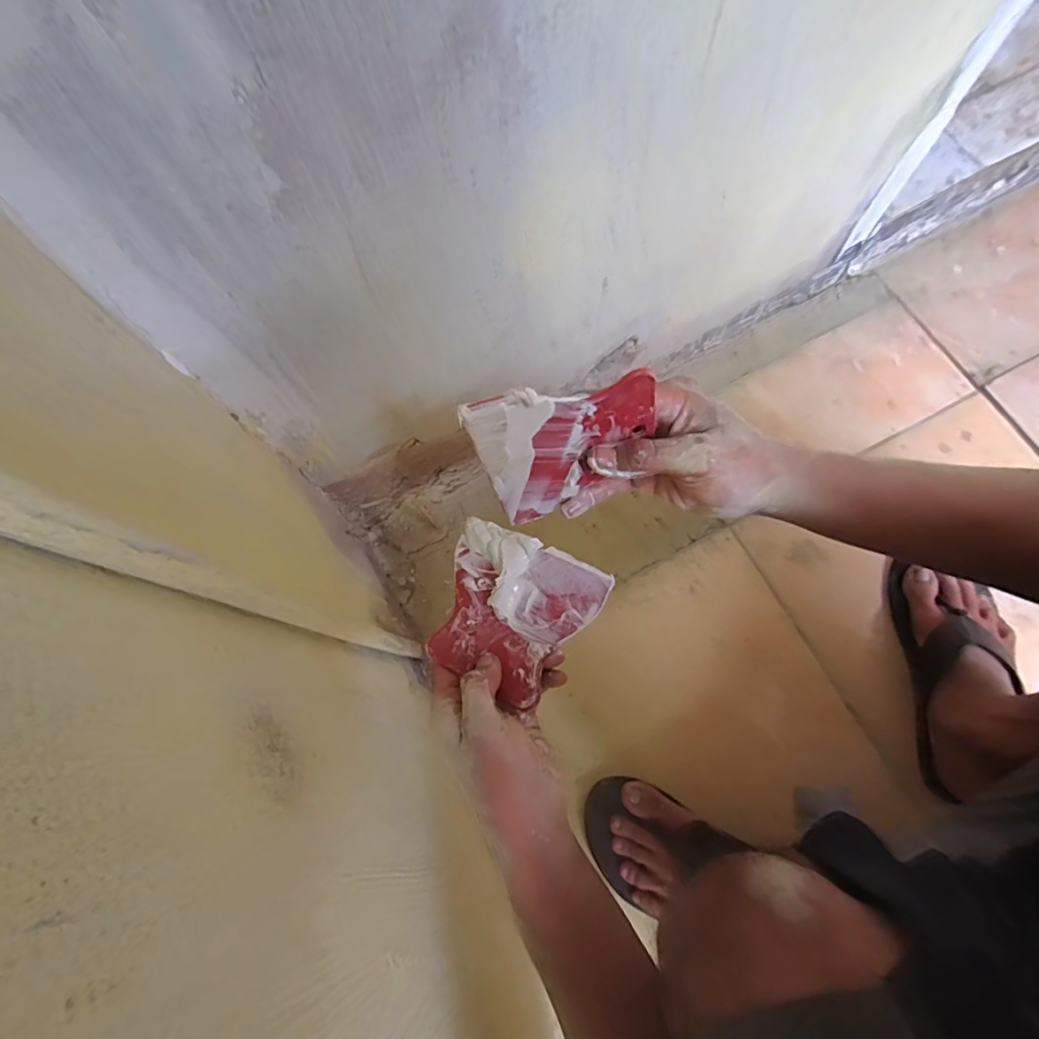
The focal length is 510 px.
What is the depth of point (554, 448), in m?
0.318
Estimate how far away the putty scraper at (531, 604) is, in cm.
37.5
